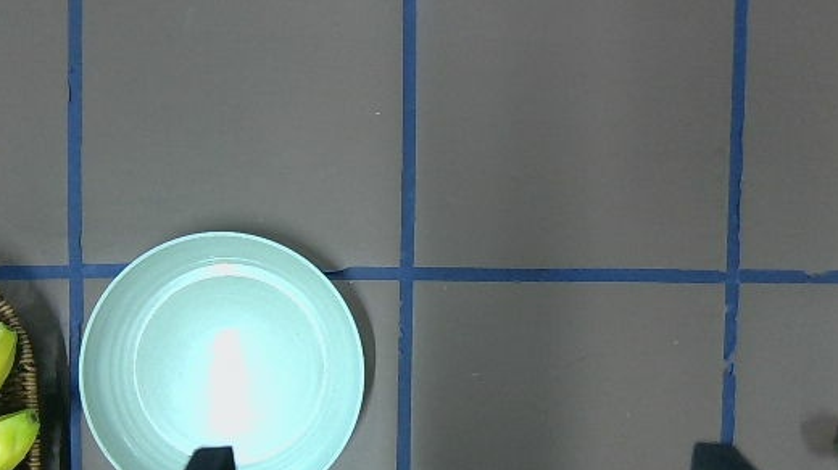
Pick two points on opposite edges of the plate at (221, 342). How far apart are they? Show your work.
Actual size ≈ 19.4 cm
Edges: (80, 348), (361, 390)
Size in pixels = √((361 − 80)² + (390 − 348)²) = 284 px
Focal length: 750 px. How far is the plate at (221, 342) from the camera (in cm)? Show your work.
Distance from the camera = focal length × actual size ÷ size in pixels = 750 × 19.4 ÷ 284 = 51.2 cm
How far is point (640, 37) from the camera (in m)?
0.535
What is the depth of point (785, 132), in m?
0.541
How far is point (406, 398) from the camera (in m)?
0.544
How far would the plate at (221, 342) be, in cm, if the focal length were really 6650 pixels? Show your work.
Distance from the camera = focal length × actual size ÷ size in pixels = 6650 × 19.4 ÷ 284 = 454.3 cm
